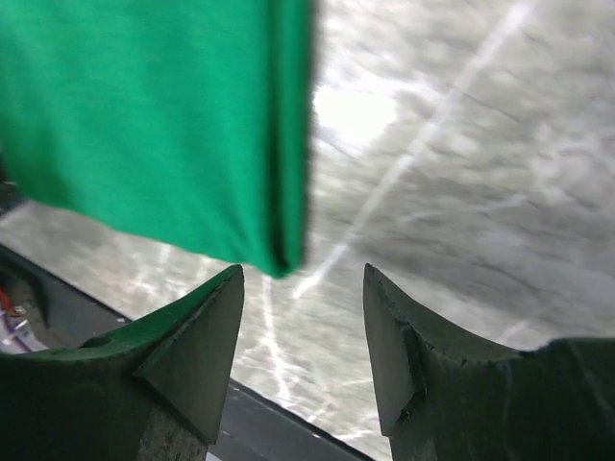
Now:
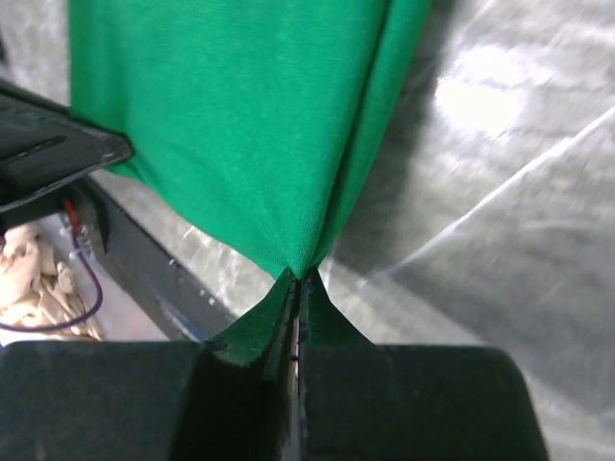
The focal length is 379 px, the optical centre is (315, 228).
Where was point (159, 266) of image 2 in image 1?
[108, 328]
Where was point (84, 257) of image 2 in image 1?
[20, 340]
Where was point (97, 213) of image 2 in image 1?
[33, 290]
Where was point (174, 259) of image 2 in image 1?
[123, 317]
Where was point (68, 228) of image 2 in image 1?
[0, 314]
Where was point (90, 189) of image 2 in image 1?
[20, 267]
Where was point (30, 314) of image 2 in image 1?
out of view
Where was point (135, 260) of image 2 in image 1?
[82, 328]
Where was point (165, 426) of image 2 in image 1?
on the gripper
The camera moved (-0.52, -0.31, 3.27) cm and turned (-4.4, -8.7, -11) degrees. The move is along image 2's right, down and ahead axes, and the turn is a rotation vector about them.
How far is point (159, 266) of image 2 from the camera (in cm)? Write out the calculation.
Match in image 1: (108, 328)
Lens distortion: small
With the camera's turn undone = (108, 328) rotated by (4.4, 8.7, 11) degrees = (168, 259)
Shift in x = 168 - 159 = 9 px, too small to triangulate
Depth ≈ 32.4 cm
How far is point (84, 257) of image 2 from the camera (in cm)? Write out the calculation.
Match in image 1: (20, 340)
Lens distortion: small
With the camera's turn undone = (20, 340) rotated by (4.4, 8.7, 11) degrees = (95, 253)
Shift in x = 95 - 84 = 11 px
Pixels from centre = 95 - 315 = -220 px
Depth = (focal length * move right - pixels from centre * move ahead) / shift = (379 * (-0.52) - (-220) * 3.27) / 11 = (-197.08 - (-719.4)) / 11 = 522.32 / 11 = 47.5 cm
